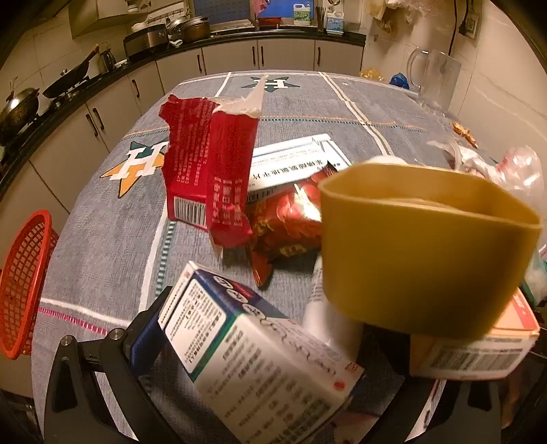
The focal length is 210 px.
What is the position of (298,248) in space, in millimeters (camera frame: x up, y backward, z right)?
(-10, -104, 14)

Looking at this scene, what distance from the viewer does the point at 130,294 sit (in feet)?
0.36

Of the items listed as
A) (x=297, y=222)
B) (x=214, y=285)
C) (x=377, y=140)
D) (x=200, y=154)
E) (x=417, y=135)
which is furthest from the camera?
(x=417, y=135)

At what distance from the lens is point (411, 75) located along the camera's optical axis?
0.30m

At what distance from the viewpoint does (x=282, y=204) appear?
100mm

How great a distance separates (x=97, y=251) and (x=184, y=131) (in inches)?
4.59

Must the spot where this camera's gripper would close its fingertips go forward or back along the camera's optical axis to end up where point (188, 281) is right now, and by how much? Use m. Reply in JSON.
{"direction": "back", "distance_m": 0.051}

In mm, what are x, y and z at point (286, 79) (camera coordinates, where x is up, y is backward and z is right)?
(293, -341, 29)

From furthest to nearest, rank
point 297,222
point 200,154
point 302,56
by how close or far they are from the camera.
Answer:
point 302,56, point 200,154, point 297,222

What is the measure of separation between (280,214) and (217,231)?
0.103 feet

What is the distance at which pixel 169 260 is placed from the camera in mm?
124

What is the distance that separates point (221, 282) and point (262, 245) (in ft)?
0.11

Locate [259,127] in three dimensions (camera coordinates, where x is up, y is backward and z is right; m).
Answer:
(0.111, -0.217, -0.013)

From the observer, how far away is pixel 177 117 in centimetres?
10.1

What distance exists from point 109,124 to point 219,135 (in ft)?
3.69

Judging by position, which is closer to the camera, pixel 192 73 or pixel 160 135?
pixel 160 135

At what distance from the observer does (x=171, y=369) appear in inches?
3.34

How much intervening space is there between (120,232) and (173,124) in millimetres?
96

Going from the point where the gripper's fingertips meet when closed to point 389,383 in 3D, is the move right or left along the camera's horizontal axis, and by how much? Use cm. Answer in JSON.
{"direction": "right", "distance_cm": 6.4}

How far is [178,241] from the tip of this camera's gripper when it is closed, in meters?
0.07

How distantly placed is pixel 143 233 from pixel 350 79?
498 mm

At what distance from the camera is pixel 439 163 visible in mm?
191

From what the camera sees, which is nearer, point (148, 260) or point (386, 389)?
point (386, 389)

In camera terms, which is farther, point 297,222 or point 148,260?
point 148,260

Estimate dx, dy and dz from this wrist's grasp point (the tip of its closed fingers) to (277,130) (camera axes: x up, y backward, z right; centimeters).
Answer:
(13.9, -8.1, 0.6)

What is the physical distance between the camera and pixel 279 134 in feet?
0.68

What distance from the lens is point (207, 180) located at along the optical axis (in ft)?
0.31
